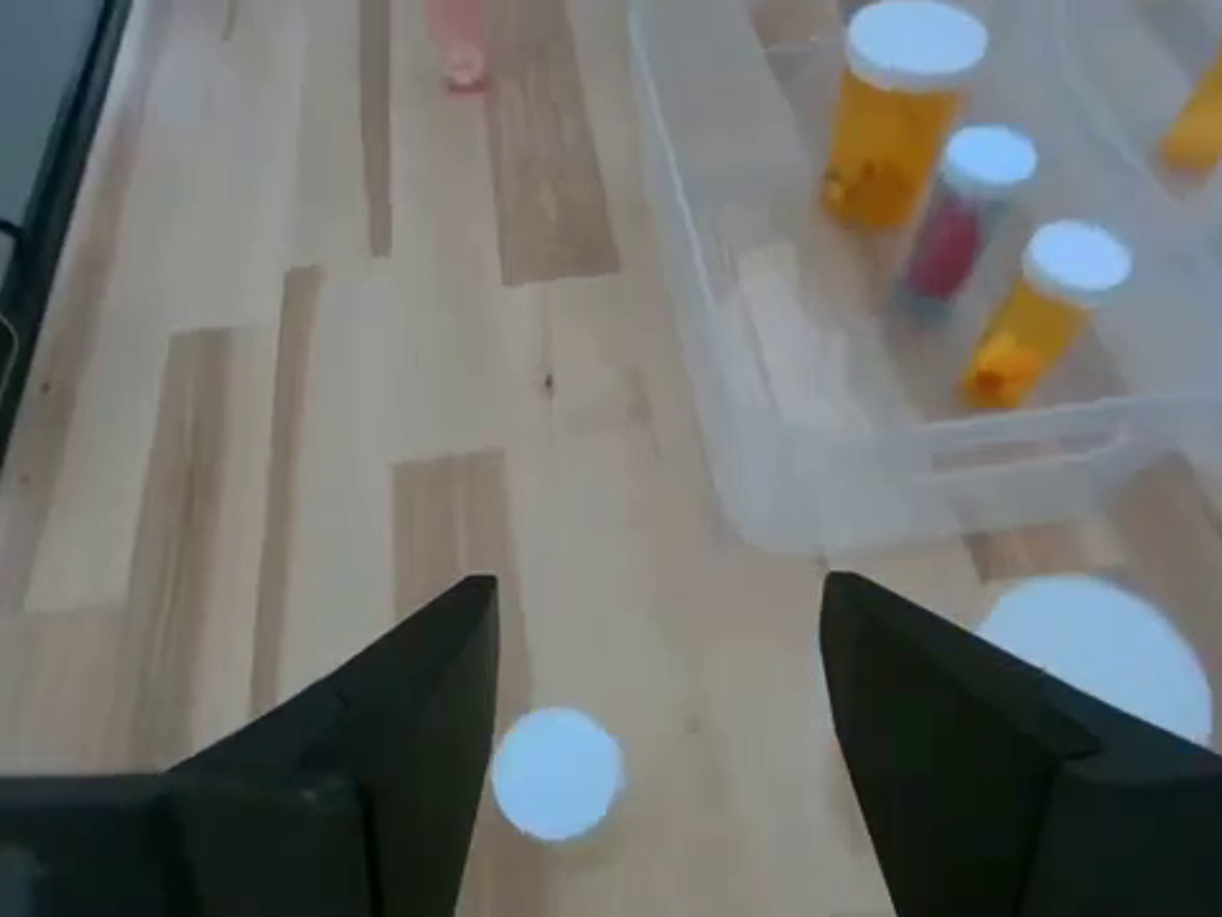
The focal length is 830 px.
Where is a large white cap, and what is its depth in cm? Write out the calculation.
Location: (986, 166)
Opposite edges: (943, 161), (1034, 161)
Span in pixels = 1034 - 943 = 91 px
True span ~ 2.7 cm
Depth = focal length * true span / span in pixels = 830 * 2.7 / 91 = 24.6 cm
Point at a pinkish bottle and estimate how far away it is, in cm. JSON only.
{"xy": [459, 59], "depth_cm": 37.2}
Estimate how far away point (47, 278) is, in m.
0.337
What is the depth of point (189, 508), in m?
0.276
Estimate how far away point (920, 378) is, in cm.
28.5
